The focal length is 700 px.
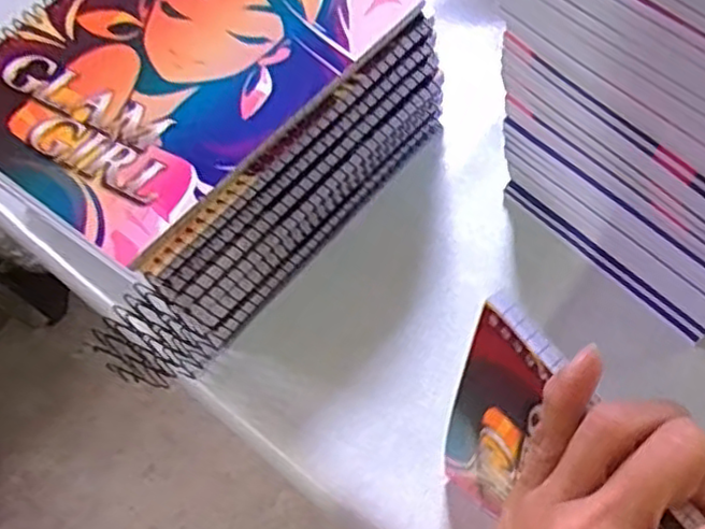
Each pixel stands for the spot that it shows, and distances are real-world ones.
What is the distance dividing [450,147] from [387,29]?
100 millimetres

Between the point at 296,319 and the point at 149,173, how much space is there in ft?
0.349

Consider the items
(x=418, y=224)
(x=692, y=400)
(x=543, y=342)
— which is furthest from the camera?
(x=418, y=224)

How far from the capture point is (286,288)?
42.5 centimetres

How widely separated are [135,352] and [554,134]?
9.06 inches

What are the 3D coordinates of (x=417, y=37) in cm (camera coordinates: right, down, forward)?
(3.8, -11.4, 39.5)

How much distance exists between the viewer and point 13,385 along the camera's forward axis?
1401 millimetres

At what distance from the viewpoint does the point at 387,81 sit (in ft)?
1.297

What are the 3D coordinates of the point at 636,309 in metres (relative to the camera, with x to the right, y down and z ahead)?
(0.158, 0.023, 0.372)

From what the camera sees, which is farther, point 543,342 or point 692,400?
point 692,400

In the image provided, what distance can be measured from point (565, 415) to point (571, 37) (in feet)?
0.607

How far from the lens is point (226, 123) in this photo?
0.370 meters

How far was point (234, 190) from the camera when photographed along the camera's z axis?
354mm

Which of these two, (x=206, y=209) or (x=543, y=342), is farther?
(x=206, y=209)

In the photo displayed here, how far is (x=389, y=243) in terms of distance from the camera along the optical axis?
0.433m

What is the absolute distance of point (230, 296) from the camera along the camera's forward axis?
391mm

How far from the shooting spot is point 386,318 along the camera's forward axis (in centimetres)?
40.6

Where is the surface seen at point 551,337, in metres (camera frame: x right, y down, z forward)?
(0.110, 0.039, 0.375)

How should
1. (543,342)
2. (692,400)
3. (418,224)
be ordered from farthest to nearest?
(418,224) > (692,400) > (543,342)

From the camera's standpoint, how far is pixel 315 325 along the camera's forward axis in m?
0.413

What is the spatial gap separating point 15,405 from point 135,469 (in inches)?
12.04

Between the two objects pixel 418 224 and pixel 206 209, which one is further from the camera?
pixel 418 224
